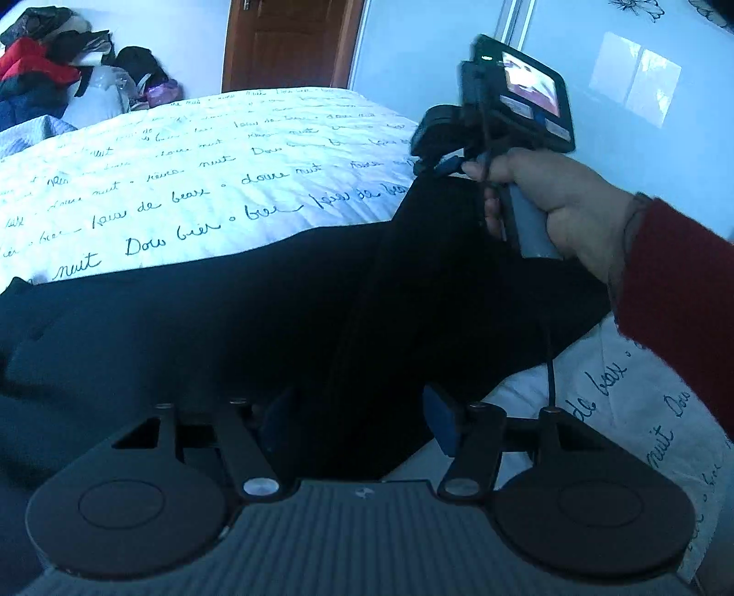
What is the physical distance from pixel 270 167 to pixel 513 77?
0.829 ft

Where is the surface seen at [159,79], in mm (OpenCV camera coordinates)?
(-1226, -1385, 1444)

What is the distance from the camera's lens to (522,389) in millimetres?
189

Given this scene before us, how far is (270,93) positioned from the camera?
1.893 ft

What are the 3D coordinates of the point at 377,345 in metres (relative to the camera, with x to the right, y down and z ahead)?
(0.008, 0.020, 0.178)

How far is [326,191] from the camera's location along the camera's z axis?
30.8 cm

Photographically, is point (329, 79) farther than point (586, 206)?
Yes

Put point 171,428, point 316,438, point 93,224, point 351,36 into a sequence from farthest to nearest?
point 351,36, point 93,224, point 316,438, point 171,428

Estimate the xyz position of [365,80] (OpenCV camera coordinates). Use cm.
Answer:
(1.2, -93.7, 118.5)

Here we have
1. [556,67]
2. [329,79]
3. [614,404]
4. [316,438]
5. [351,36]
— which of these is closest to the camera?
[316,438]

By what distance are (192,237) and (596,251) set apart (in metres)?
0.271

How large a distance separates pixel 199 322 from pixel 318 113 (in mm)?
462

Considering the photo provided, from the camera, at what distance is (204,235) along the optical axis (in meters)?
0.239

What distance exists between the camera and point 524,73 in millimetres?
182

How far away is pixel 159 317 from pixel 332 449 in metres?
0.126

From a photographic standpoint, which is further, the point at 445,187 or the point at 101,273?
the point at 445,187

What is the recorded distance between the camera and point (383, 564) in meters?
0.041

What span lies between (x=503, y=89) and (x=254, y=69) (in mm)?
2394

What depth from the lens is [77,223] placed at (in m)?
0.228

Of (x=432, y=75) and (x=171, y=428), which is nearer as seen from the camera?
(x=171, y=428)

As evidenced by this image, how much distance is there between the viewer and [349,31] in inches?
43.40

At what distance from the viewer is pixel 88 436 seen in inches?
4.67

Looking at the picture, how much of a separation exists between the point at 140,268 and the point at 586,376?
1.042 ft
